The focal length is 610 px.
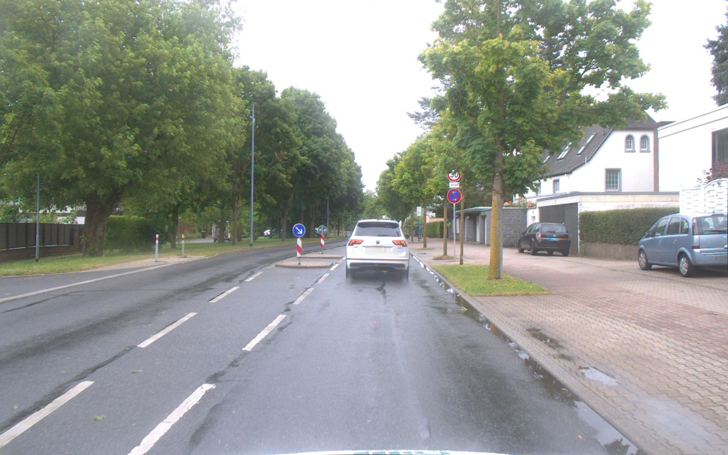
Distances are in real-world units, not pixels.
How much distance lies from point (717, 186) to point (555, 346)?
43.8 feet

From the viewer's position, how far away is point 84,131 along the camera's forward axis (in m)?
26.1

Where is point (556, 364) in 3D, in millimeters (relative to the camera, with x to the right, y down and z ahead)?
(2012, 1447, 6589)

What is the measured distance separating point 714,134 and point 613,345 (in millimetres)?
26090

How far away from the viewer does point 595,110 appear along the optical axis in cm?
1544

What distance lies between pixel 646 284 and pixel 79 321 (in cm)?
1179

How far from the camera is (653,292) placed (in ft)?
41.2

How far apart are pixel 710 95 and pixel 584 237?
17856 mm

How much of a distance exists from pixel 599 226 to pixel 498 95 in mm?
14378

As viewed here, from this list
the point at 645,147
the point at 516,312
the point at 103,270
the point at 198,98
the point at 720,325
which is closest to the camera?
the point at 720,325

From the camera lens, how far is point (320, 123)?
5076 centimetres

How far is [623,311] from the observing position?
1025 cm

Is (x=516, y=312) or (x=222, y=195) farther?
(x=222, y=195)

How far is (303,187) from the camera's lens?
58118 millimetres

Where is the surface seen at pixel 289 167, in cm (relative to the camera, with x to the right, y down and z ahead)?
(-571, -383, 4339)

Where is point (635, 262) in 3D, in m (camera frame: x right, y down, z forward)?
(8.86, 1.24, 20.45)

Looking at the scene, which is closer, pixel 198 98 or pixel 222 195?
pixel 198 98

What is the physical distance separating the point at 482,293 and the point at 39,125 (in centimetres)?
1577

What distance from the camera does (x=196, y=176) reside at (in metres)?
33.1

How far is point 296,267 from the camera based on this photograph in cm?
2059

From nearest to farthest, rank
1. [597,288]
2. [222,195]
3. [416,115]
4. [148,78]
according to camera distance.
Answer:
[597,288] < [148,78] < [222,195] < [416,115]

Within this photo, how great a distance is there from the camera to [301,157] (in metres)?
42.7

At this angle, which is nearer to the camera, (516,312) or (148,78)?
(516,312)
